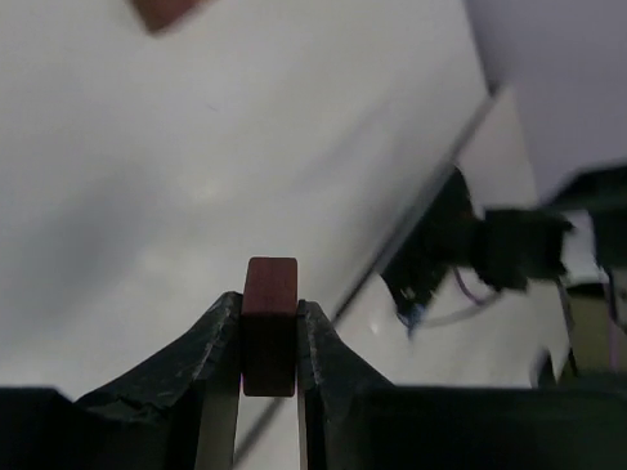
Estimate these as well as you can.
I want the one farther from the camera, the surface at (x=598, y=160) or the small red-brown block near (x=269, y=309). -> surface at (x=598, y=160)
